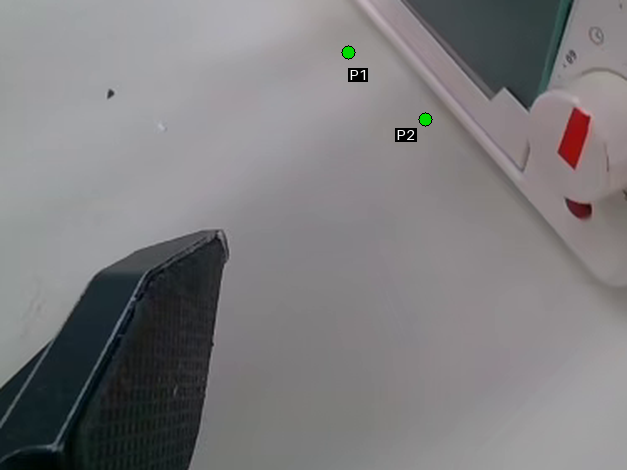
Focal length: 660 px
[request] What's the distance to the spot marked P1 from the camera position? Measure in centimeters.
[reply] 34.4 centimeters.
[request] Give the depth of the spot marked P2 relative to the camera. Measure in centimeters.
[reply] 31.2 centimeters.
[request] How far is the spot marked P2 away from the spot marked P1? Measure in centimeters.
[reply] 6.2 centimeters.
